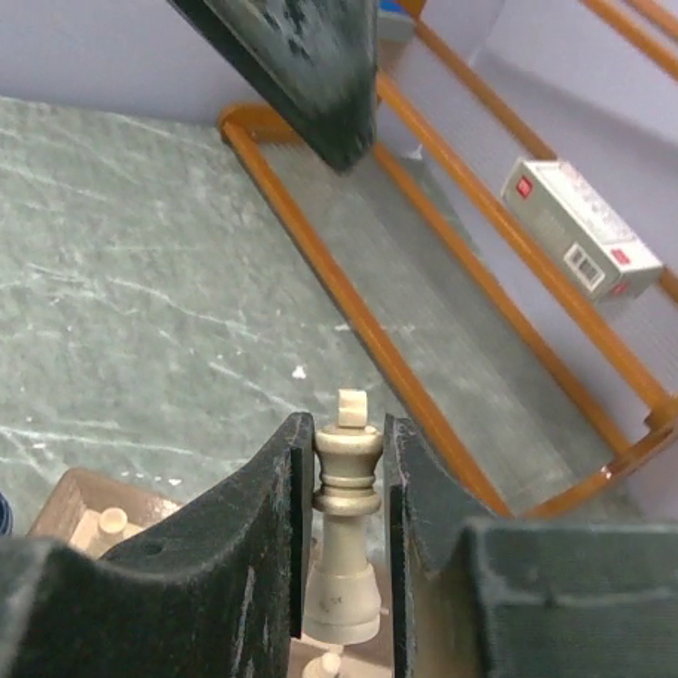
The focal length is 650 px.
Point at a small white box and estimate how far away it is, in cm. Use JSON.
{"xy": [574, 230], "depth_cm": 44.0}
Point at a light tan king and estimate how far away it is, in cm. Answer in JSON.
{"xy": [344, 564], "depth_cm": 13.8}
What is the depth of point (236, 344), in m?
0.497
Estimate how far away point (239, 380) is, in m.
0.476
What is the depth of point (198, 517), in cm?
8.9
